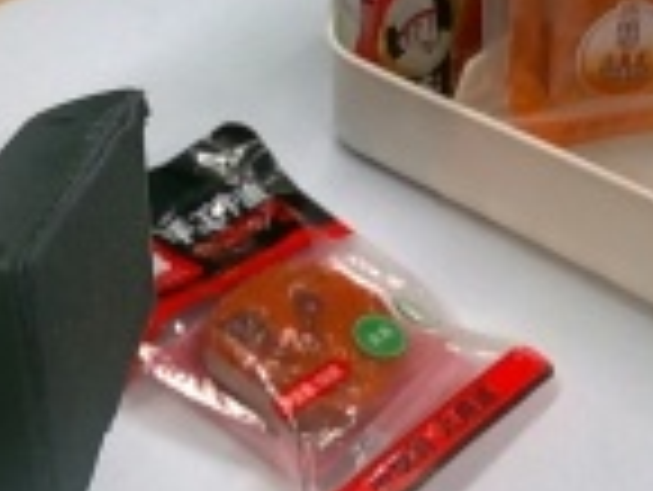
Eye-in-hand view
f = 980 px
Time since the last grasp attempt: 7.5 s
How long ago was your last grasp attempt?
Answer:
7.5 s
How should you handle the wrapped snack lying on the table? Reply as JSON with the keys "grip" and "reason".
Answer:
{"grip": "gentle", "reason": "the food inside could be crushed and the wrapper could tear"}
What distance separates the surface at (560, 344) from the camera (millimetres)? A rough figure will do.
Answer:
The range from the camera to the surface at (560, 344) is 334mm.
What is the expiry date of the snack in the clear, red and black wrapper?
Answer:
I can't tell from the photo
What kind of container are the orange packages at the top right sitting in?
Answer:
A cream-coloured, shallow bin
